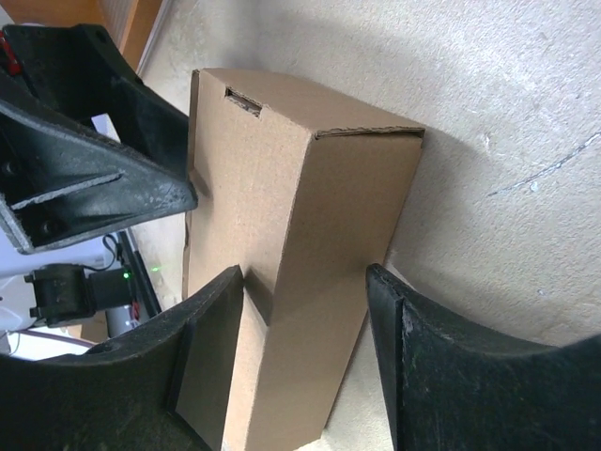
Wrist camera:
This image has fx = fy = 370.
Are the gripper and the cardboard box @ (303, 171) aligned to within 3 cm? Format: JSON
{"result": false}

